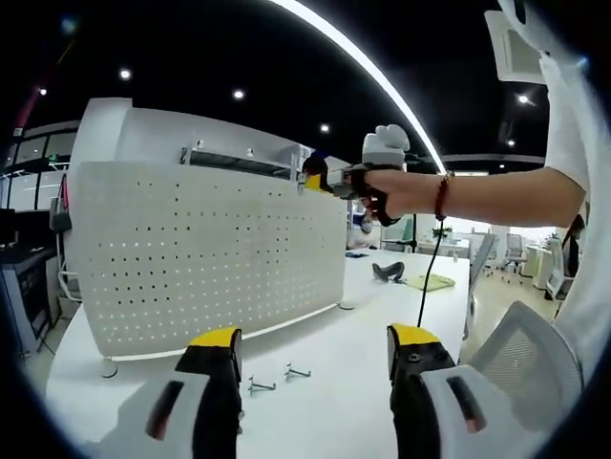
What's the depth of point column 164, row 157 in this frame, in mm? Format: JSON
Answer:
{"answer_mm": 1995}
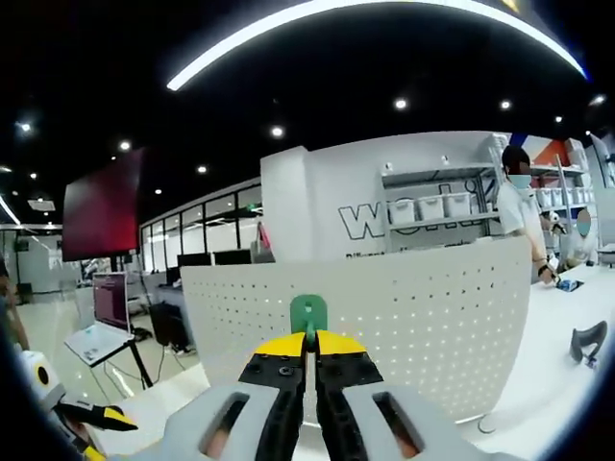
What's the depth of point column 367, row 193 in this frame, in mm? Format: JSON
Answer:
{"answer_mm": 2617}
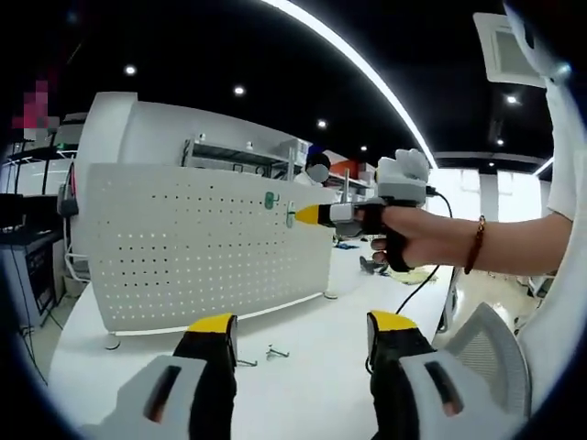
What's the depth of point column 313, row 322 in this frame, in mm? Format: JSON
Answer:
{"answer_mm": 478}
